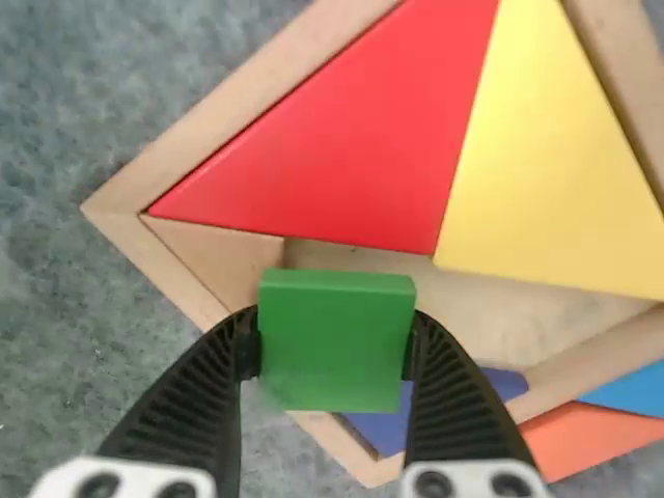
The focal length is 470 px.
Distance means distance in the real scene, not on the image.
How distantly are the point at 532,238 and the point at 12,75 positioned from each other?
12.8 cm

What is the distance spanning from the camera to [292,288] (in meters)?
0.11

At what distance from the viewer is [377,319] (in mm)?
112

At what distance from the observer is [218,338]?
0.352ft

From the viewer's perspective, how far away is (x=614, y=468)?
159 mm

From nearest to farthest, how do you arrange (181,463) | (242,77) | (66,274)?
(181,463)
(242,77)
(66,274)

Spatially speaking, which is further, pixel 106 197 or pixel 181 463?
pixel 106 197

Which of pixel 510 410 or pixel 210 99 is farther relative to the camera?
pixel 510 410

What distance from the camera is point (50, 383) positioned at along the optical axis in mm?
144

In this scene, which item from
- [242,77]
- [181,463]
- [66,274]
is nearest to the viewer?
[181,463]

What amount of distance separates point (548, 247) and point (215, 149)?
0.270 feet

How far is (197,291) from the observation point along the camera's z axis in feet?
0.41

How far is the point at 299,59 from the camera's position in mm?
98

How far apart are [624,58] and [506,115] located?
0.083 ft

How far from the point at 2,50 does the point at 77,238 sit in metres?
0.05

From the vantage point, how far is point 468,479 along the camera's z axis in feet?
0.24

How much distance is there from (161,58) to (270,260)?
0.174 ft

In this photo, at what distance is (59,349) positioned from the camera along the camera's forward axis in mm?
139

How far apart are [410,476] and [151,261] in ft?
0.27

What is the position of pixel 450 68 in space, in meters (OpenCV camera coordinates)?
(0.023, -0.038, 0.098)

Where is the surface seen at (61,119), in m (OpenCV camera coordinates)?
(-0.067, -0.031, 0.113)

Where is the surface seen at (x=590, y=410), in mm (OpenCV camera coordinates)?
(73, 47, 137)

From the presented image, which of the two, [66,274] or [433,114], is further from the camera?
[66,274]
